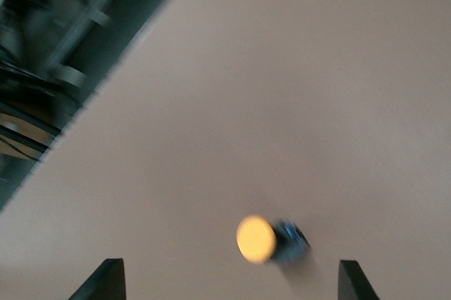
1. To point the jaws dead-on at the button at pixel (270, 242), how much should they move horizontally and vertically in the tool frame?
In the tool frame, pointing the fingers straight at the button at pixel (270, 242) calls for a shift of 2.5 centimetres right and 4.1 centimetres down.
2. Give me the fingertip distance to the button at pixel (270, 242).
The gap between the jaw tips and the button at pixel (270, 242) is about 16.5 centimetres.
